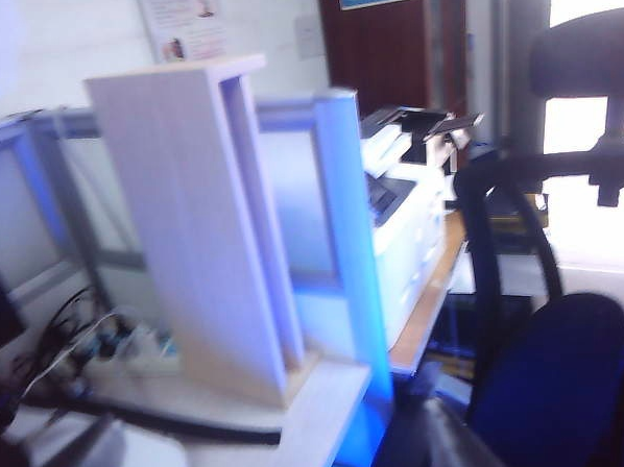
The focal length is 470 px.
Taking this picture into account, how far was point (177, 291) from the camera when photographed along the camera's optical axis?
72.6cm

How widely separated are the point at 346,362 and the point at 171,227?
0.363 metres

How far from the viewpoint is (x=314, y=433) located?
67.6cm

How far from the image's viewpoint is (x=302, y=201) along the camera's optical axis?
69.6 centimetres

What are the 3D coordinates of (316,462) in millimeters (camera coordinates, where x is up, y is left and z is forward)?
(-303, -6, 632)

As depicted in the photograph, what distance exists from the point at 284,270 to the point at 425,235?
431mm

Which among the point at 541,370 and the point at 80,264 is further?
the point at 80,264

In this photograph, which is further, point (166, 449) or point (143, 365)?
point (143, 365)

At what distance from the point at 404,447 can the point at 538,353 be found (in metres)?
0.259

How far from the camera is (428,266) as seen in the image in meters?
1.048

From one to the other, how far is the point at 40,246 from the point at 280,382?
0.617 meters

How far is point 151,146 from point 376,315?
1.334 feet

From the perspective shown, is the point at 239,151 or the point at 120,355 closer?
the point at 239,151

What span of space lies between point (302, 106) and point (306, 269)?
0.256 metres

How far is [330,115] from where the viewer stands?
0.609m

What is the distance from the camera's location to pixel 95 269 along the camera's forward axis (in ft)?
3.385

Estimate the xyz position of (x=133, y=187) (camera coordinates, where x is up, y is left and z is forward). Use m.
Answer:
(0.066, 0.252, 0.673)

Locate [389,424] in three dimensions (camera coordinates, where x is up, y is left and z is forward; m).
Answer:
(-0.319, -0.129, 0.792)

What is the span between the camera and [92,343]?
0.890m

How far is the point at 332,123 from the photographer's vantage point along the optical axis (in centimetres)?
61.3

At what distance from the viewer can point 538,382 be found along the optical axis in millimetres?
757
